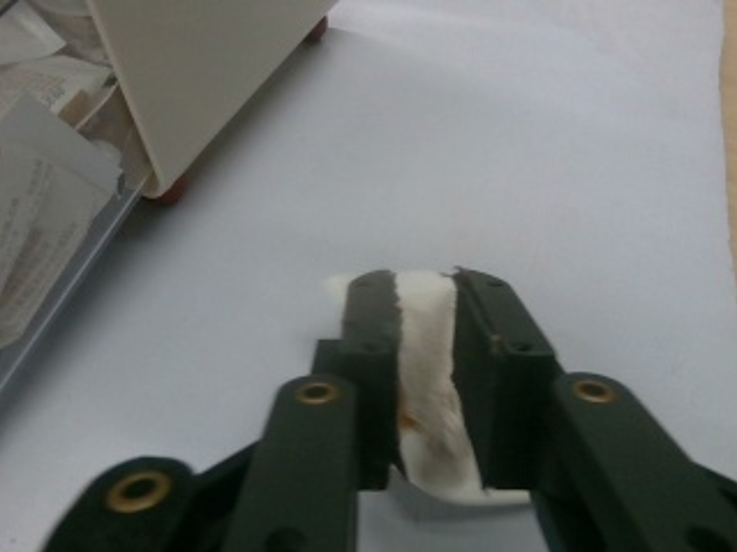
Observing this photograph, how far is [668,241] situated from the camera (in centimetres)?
17.0

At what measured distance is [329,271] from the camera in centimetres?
15.9

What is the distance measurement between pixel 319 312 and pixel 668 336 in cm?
10.4

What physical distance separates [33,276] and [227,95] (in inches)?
3.34

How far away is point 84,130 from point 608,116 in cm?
19.8

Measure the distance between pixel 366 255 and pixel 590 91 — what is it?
142mm

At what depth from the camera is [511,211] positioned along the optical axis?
177 mm

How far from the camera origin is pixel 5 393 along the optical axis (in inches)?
5.19

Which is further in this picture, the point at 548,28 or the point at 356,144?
the point at 548,28

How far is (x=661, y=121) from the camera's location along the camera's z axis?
0.699ft

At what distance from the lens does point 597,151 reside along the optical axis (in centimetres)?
19.9

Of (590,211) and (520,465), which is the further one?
(590,211)

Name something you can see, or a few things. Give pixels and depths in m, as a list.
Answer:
- cream box (202, 70): 0.151 m
- white paper packet (428, 347): 0.098 m

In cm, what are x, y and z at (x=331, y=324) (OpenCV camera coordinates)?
(-1.1, 1.4, 14.6)

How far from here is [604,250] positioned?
0.546 feet

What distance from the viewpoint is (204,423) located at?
0.128 m

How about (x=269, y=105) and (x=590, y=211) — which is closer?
(x=590, y=211)

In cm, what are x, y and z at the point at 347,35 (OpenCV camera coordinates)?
(-1.0, -12.0, 25.0)
